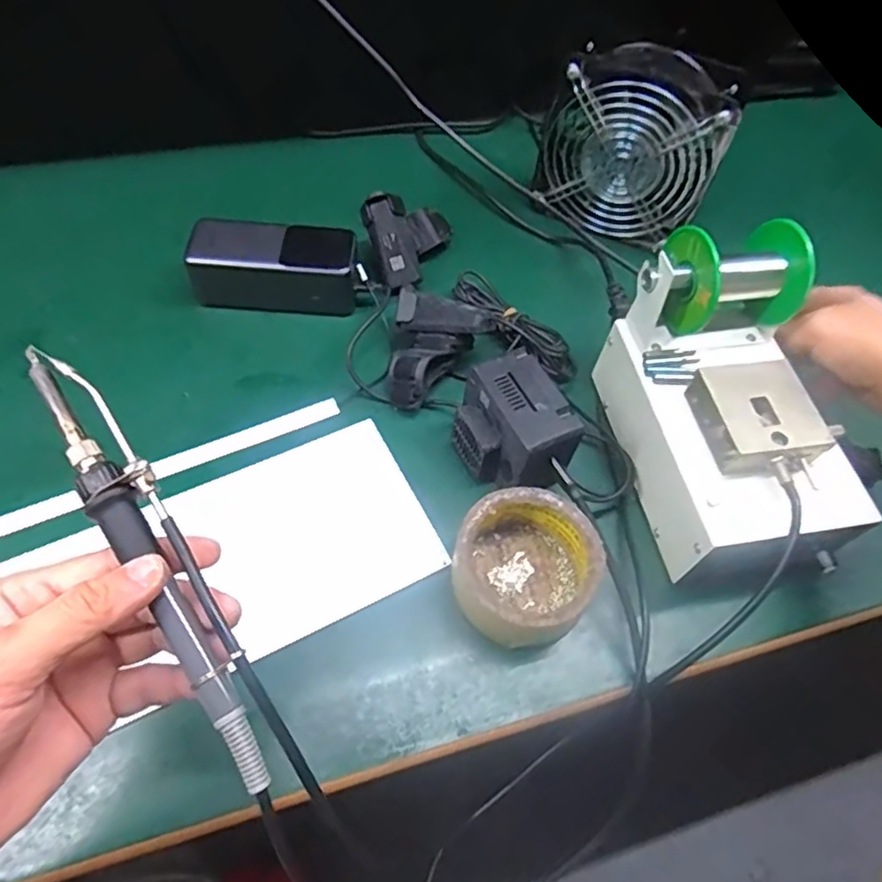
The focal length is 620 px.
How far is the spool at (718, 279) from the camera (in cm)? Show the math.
Endpoints: (661, 250), (814, 250)
Physical span ≈ 10.5 cm
Span in the image = 814 - 661 = 153 px
Depth = focal length * physical span / span in the image = 620 * 10.5 / 153 = 42.5 cm
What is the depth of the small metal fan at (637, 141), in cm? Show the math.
Endpoints: (673, 49), (597, 234)
Physical span ≈ 17.8 cm
Span in the image = sqrt((673 - 597)^2 + (234 - 49)^2) = 200 px
Depth = focal length * physical span / span in the image = 620 * 17.8 / 200 = 55.2 cm
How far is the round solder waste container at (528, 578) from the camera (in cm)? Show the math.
Endpoints: (528, 487), (528, 647)
Physical span ≈ 10.2 cm
Span in the image = 647 - 487 = 160 px
Depth = focal length * physical span / span in the image = 620 * 10.2 / 160 = 39.5 cm
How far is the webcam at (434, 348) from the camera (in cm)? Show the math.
Endpoints: (410, 287), (410, 410)
Physical span ≈ 9.6 cm
Span in the image = 410 - 287 = 123 px
Depth = focal length * physical span / span in the image = 620 * 9.6 / 123 = 48.4 cm
